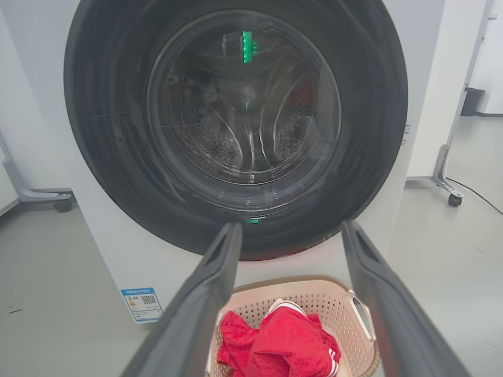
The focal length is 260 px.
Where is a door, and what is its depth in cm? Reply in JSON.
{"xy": [237, 121], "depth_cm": 42.8}
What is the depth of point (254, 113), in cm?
42.6
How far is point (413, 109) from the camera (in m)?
0.408
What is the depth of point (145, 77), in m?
0.345
